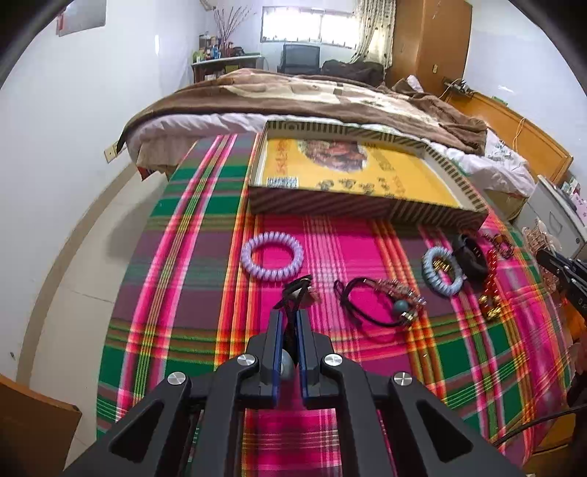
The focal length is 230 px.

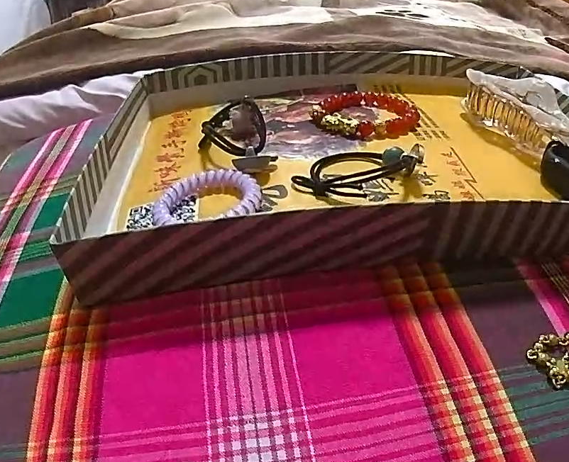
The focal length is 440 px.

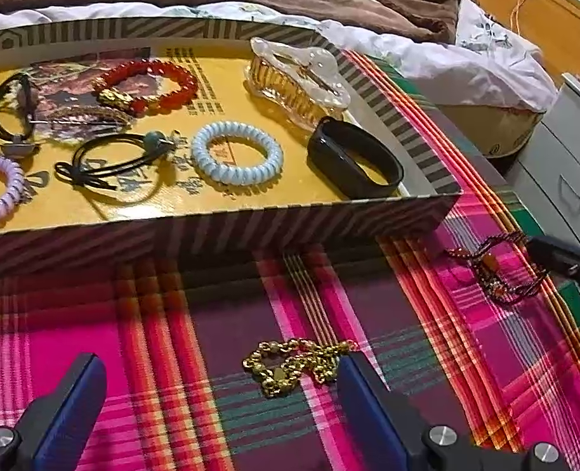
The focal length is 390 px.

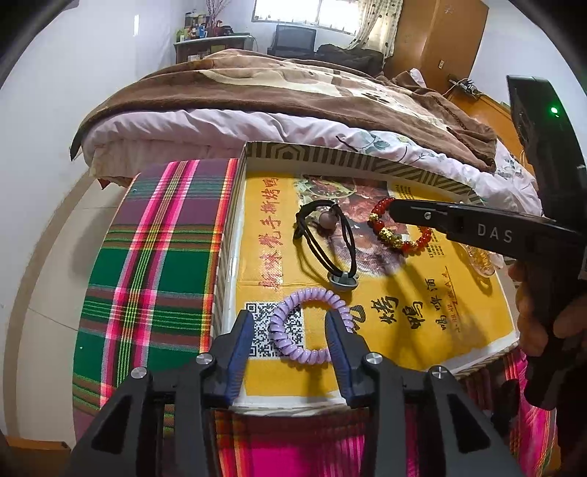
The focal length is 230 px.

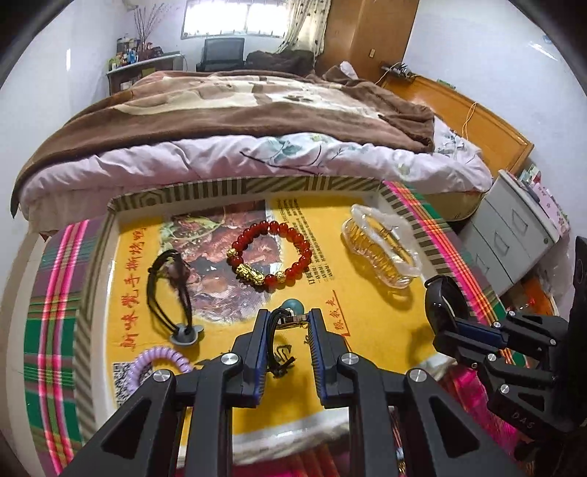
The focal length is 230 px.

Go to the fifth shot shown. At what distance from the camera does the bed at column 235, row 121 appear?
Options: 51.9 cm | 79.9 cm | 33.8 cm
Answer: 51.9 cm
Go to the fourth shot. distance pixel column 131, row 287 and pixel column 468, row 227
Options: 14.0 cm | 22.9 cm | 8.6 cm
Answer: 22.9 cm
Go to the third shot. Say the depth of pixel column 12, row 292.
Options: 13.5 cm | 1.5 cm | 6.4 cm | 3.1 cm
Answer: 13.5 cm
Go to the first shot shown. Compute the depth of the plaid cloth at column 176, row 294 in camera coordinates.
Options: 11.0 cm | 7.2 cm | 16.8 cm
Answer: 16.8 cm
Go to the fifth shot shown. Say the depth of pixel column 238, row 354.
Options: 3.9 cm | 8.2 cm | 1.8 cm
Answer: 8.2 cm
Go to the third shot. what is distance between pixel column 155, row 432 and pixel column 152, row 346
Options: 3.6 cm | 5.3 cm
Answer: 3.6 cm
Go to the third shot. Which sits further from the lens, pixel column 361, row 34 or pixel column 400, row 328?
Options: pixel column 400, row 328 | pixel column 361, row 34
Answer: pixel column 361, row 34
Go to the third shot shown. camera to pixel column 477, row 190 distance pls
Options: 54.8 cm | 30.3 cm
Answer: 30.3 cm
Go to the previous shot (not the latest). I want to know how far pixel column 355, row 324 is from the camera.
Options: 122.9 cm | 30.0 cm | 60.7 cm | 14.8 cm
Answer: 14.8 cm
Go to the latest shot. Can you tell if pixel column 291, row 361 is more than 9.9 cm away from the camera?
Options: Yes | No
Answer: Yes
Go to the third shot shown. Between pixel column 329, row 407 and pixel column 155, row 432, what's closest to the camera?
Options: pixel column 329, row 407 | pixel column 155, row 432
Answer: pixel column 155, row 432
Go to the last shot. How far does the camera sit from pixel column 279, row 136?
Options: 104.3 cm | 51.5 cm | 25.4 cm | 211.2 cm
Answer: 51.5 cm
